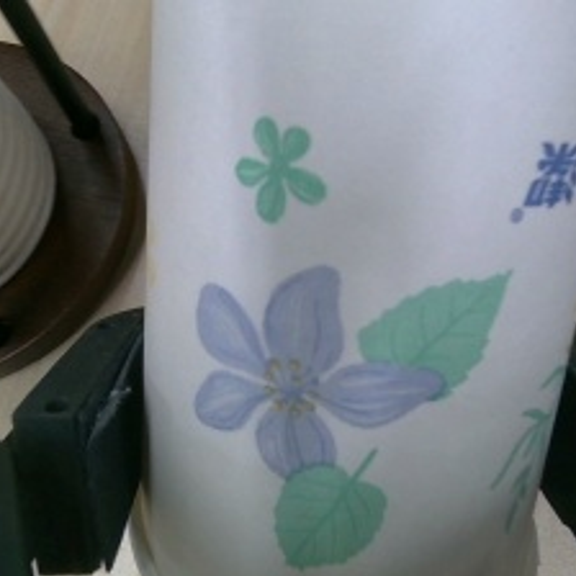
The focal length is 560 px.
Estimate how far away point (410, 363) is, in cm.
5.0
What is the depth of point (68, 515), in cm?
6.3
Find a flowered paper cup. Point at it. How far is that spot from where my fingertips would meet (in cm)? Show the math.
Where the fingertips would meet: pixel (323, 346), depth ≈ 11.4 cm
Flowered paper cup: pixel (381, 135), depth ≈ 4.5 cm
Ahead = object depth − fingertip depth = 4.5 − 11.4 = -6.9 cm
Right of the fingertips ≈ -0.1 cm
Down from the fingertips ≈ -2.1 cm
Distance = √(ahead² + right² + down²) = √((-6.9)² + (-0.1)² + (-2.1)²) = 7.2 cm
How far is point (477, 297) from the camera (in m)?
0.05
